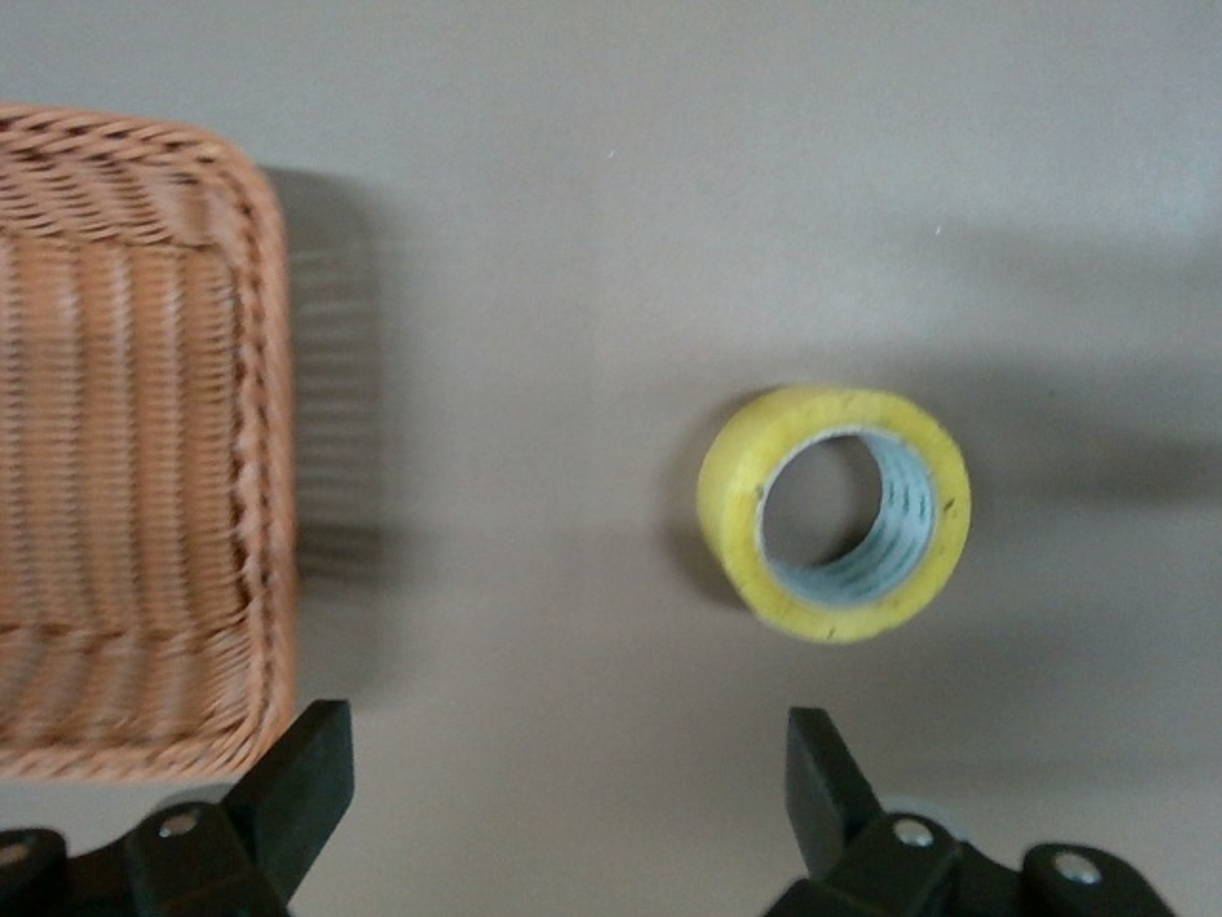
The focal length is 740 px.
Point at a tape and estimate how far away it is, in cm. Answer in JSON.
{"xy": [730, 503], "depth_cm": 30.6}
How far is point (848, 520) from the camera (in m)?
0.36
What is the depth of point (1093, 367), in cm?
36.0
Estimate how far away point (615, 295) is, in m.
0.33
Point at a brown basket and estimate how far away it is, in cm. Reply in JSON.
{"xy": [136, 440], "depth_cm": 31.9}
